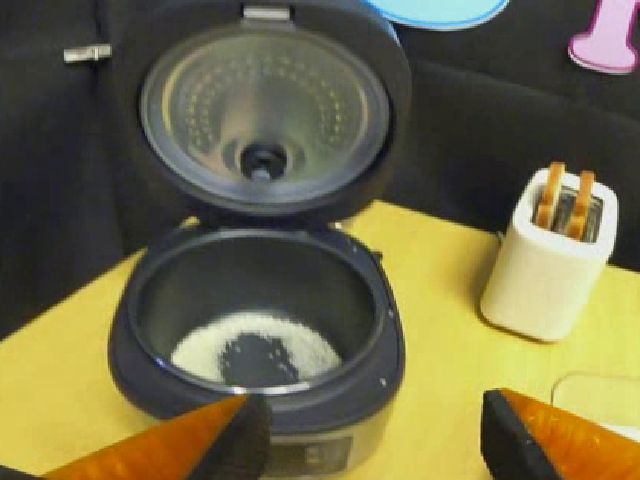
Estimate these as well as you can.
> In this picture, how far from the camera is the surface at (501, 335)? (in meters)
0.574
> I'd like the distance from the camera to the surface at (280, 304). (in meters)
0.500
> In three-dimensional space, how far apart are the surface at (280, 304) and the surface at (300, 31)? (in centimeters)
31.0
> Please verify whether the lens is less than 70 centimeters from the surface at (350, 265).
Yes
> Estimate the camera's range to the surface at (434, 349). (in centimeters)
55.5
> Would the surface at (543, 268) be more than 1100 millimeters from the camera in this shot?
No
